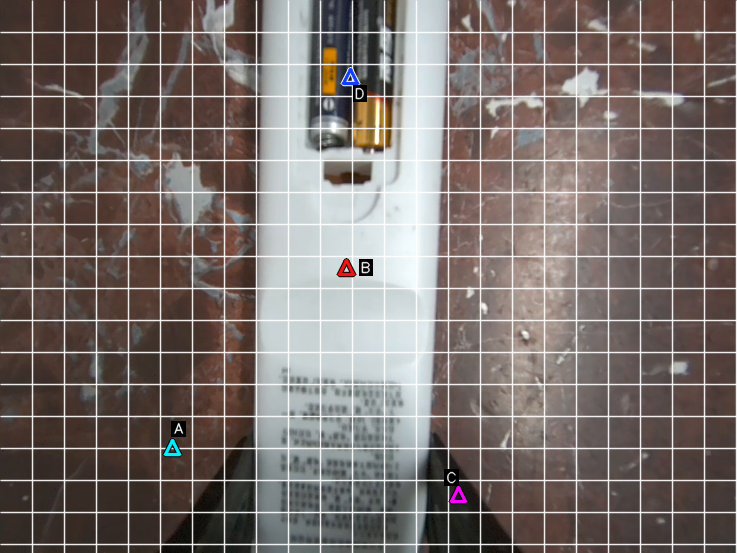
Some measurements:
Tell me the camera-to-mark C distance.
Roughly 7 cm from the viewpoint.
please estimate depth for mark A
Around 10 cm.
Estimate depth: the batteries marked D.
Somewhere near 8 cm.
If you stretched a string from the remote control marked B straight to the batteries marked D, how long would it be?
approx 4 cm
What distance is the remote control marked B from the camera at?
It's about 8 cm away.
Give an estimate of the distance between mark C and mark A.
Roughly 9 cm.
